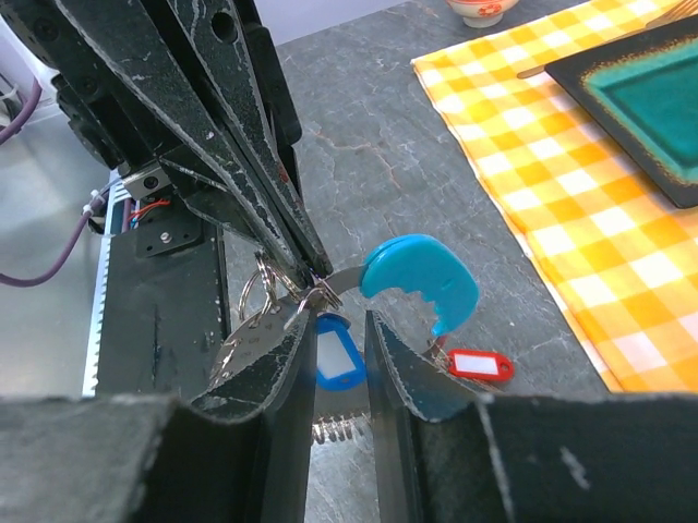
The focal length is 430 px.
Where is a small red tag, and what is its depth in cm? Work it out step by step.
Pixel: (469, 364)
Edges: (449, 362), (513, 369)
Span in the image = √((513 − 449)² + (369 − 362)²) = 64 px
Physical span ≈ 4.3 cm
Distance = focal length × physical span / span in the image = 430 × 4.3 / 64 = 28.9 cm
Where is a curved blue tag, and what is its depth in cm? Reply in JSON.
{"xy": [412, 262], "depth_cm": 16.3}
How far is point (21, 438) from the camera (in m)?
0.03
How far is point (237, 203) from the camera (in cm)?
16.1
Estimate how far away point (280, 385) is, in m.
0.09
